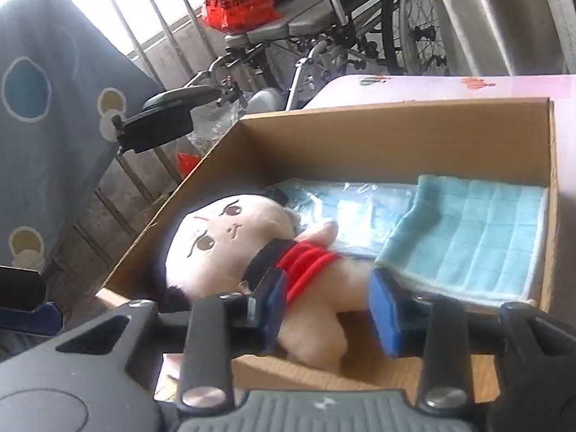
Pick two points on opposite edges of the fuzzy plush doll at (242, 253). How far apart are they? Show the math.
True size ≈ 19.4 cm
Opposite edges: (181, 223), (355, 310)
Size in the image = sqrt((355 - 181)^2 + (310 - 223)^2) = 195 px
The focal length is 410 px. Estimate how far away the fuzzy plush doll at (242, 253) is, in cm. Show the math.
Distance from the camera = focal length * true size / size in the image = 410 * 19.4 / 195 = 40.8 cm
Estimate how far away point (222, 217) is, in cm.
40.0
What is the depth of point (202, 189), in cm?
49.7
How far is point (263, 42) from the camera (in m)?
1.187
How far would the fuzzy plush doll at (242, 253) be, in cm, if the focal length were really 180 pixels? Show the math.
Distance from the camera = focal length * true size / size in the image = 180 * 19.4 / 195 = 17.9 cm
